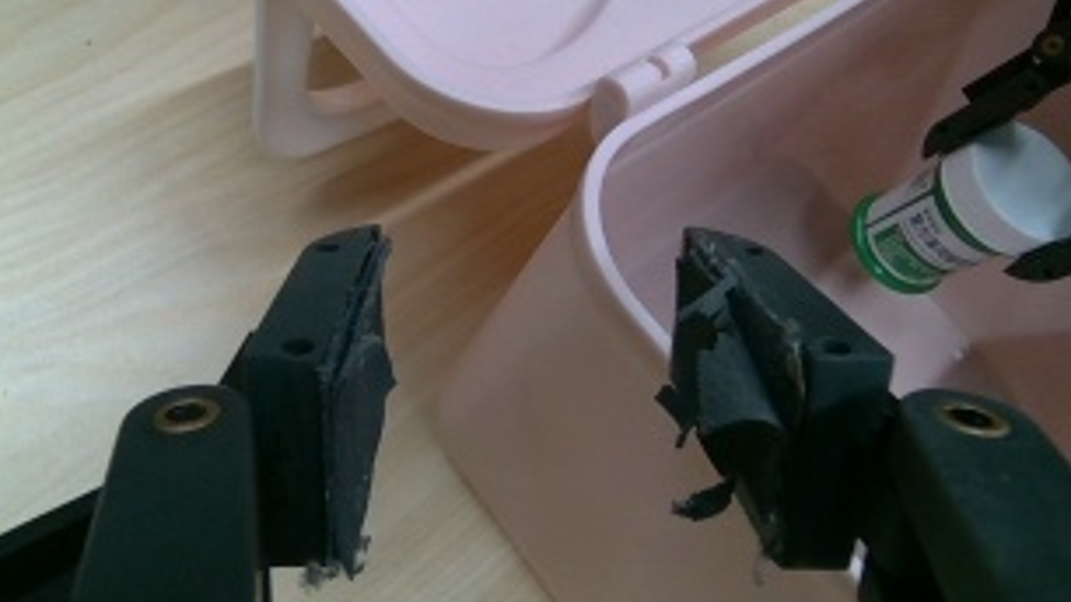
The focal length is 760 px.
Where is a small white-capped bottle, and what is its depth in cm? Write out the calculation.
Position in the image: (992, 204)
Edge pixels: (939, 161), (988, 258)
Size in pixels = √((988 - 939)² + (258 - 161)²) = 109 px
True size ≈ 3.3 cm
Distance from the camera = focal length · true size / size in pixels = 760 · 3.3 / 109 = 23.0 cm
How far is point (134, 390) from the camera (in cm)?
21.3
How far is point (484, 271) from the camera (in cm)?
26.1
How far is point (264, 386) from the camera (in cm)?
7.5
